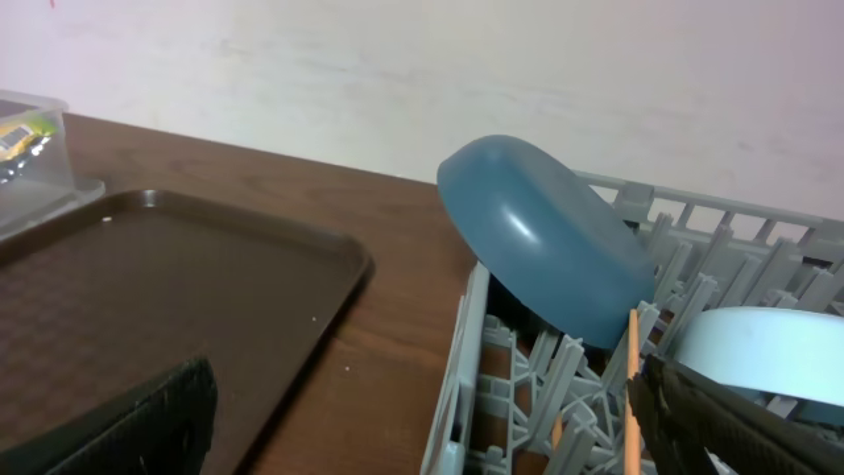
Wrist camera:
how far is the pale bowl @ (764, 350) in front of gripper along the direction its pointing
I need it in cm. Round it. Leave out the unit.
11
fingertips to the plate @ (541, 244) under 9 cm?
No.
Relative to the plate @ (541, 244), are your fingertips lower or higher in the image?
Lower.
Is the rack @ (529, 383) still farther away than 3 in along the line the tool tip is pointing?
Yes.
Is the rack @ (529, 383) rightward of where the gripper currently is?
Yes.
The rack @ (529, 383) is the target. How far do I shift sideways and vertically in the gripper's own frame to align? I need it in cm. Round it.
right by 8, down by 16
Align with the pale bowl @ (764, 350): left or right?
right
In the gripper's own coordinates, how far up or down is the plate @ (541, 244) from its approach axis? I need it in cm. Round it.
down by 4
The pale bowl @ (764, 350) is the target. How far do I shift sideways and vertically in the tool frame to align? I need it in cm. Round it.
right by 18, down by 8
